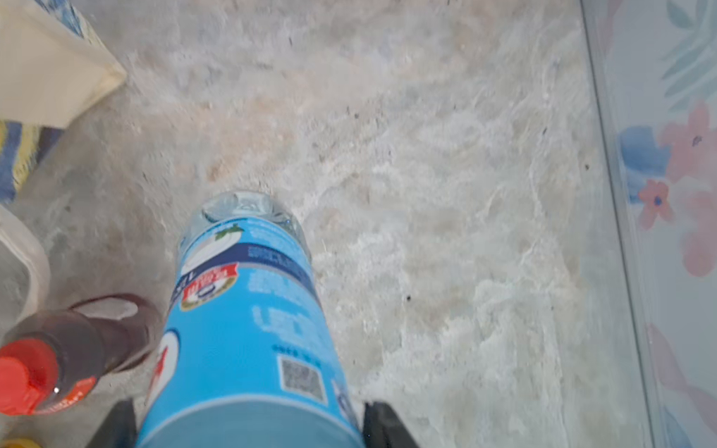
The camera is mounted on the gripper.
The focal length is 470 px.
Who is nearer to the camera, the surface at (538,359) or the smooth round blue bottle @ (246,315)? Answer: The smooth round blue bottle @ (246,315)
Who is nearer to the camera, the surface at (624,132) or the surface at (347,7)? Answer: The surface at (347,7)
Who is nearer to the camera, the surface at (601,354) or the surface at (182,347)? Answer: The surface at (182,347)
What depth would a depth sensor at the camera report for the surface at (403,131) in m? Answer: 0.472 m
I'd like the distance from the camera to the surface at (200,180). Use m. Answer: 0.415 m
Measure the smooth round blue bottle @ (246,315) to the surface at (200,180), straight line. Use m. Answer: 0.336 m
